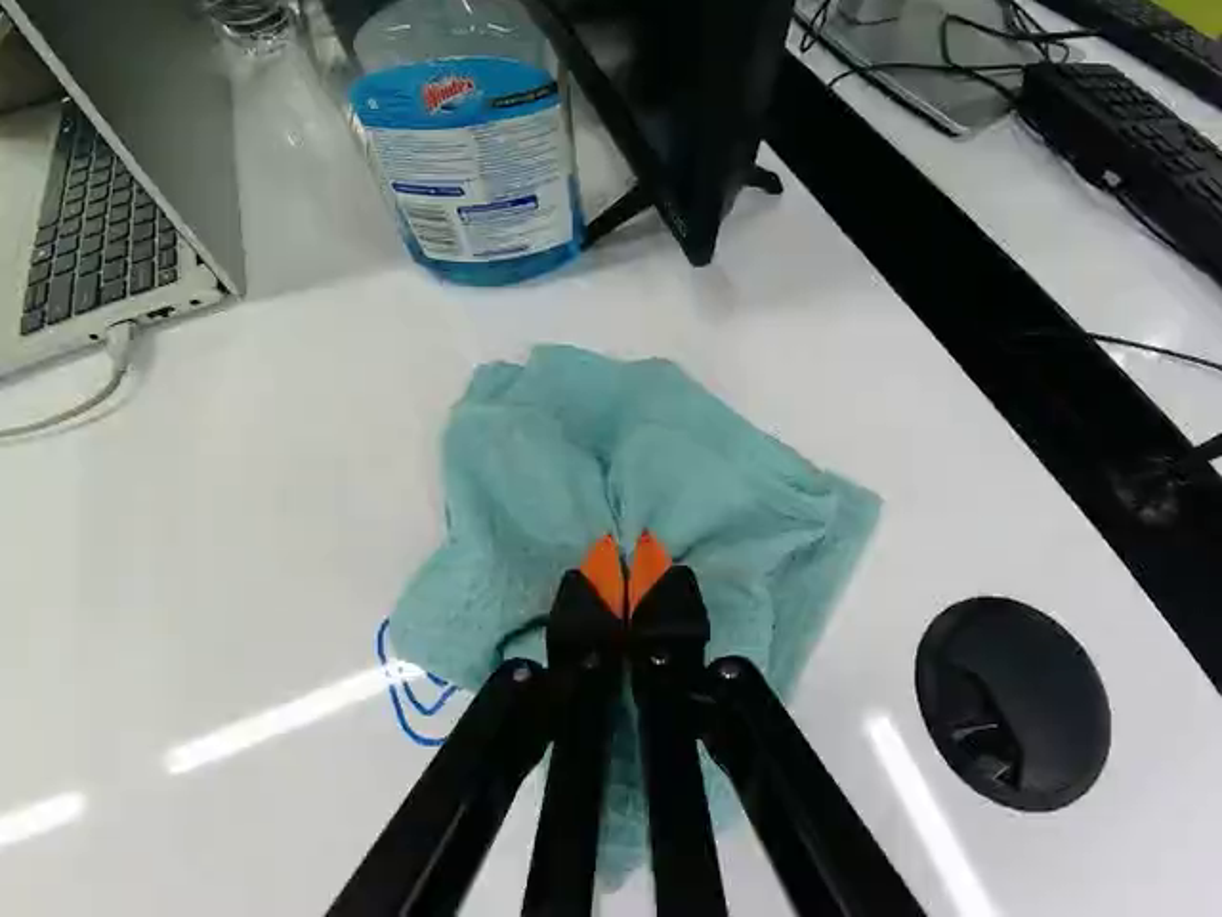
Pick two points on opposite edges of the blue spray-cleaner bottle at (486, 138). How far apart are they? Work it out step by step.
True span ≈ 10.0 cm
Opposite edges: (368, 152), (571, 128)
Span in the image = √((571 − 368)² + (152 − 128)²) = 204 px
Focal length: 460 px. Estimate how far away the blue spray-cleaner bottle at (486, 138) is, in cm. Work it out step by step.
Distance from the camera = focal length × true span ÷ span in the image = 460 × 10.0 ÷ 204 = 22.5 cm
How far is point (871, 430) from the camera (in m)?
0.256
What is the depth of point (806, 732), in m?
0.199
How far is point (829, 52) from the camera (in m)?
0.388
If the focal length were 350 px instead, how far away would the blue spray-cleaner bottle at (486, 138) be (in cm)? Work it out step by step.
Distance from the camera = focal length × true span ÷ span in the image = 350 × 10.0 ÷ 204 = 17.2 cm
